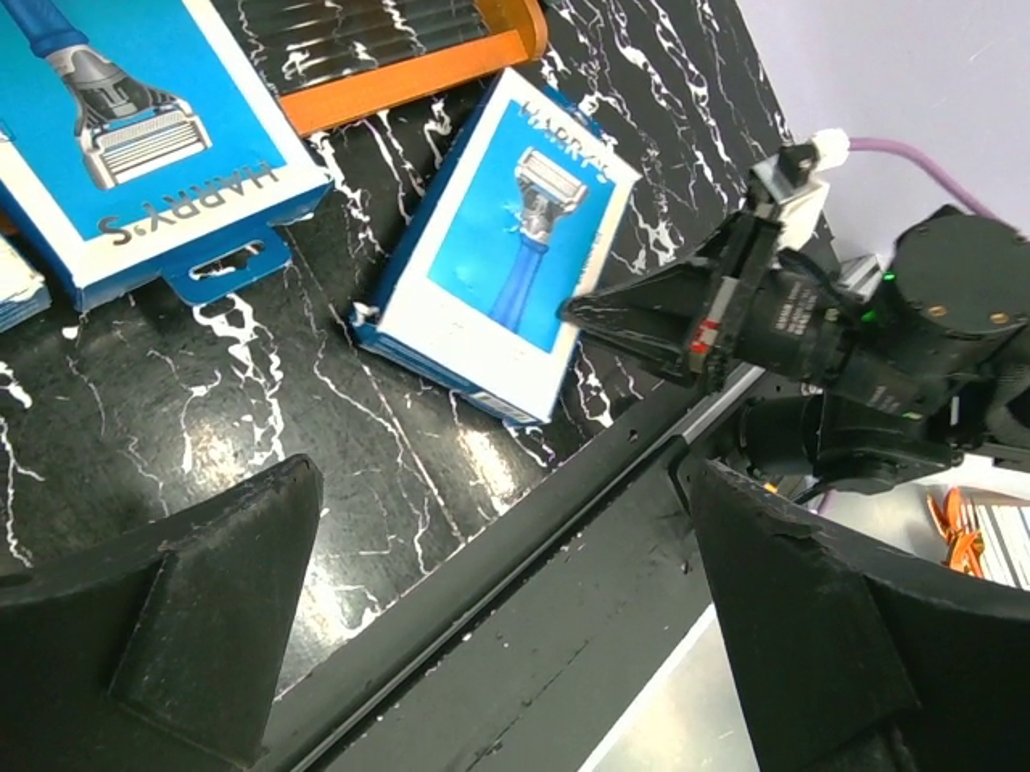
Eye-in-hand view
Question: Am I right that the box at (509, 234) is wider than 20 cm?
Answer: No

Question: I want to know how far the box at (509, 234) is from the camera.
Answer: 364 mm

